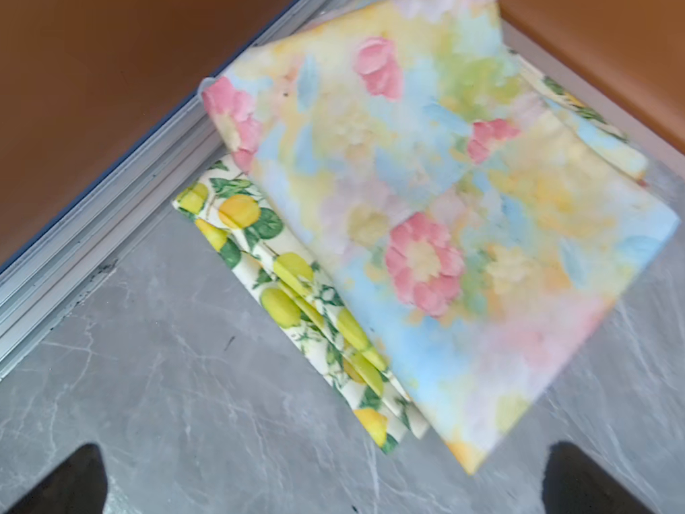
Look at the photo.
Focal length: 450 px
measured depth of the cloth located at column 481, row 237 (mm) = 244
L/R of the cloth located at column 481, row 237 w.r.t. gripper = right
